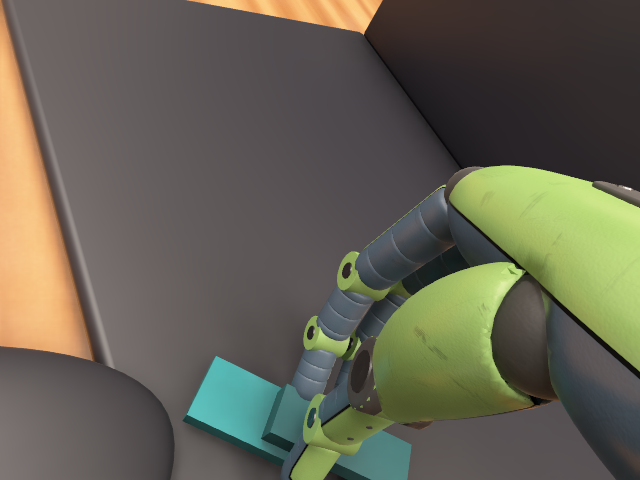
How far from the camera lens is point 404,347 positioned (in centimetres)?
9.5

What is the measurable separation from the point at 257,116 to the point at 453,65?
18.5cm

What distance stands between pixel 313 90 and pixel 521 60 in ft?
0.53

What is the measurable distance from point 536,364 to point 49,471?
14.4cm

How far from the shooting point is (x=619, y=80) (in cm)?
28.6

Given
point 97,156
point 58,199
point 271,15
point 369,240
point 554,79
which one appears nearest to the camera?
point 58,199

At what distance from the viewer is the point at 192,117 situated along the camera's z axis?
279 mm

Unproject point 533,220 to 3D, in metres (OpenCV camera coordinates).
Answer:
(0.040, -0.004, 0.083)

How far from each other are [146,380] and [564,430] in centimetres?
24.2

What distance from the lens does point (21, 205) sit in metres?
0.21

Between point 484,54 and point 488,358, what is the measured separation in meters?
0.34

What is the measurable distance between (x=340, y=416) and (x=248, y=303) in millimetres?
98

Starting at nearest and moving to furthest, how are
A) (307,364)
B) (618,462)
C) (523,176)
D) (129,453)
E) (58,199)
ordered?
1. (618,462)
2. (523,176)
3. (129,453)
4. (307,364)
5. (58,199)

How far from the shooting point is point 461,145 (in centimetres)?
38.5

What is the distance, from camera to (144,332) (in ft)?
0.62

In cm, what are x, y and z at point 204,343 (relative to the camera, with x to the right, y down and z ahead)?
(-5.2, 4.7, 19.9)

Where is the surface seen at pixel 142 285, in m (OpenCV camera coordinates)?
(-0.081, 0.021, 0.202)

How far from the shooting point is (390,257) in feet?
0.49

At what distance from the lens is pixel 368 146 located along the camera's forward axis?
13.72 inches

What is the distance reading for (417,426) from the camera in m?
0.12

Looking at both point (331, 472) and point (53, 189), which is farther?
point (53, 189)

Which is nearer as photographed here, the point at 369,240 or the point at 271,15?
the point at 369,240

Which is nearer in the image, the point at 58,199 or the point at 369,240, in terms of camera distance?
the point at 58,199
